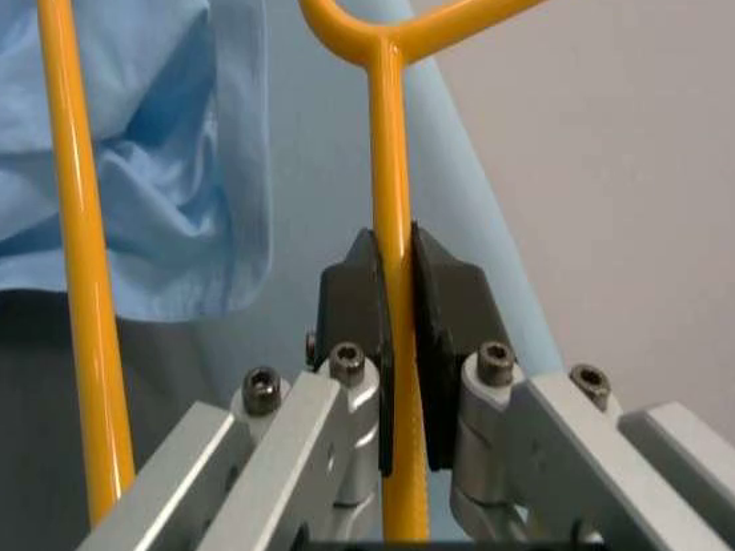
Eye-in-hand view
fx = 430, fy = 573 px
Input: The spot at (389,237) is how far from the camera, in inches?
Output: 5.0in
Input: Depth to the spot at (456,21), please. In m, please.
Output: 0.147m
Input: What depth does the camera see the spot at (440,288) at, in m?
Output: 0.108m
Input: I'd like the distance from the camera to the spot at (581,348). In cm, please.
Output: 52.2cm
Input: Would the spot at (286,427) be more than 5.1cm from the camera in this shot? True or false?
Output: true
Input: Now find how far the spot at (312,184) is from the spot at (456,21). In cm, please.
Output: 36.0cm
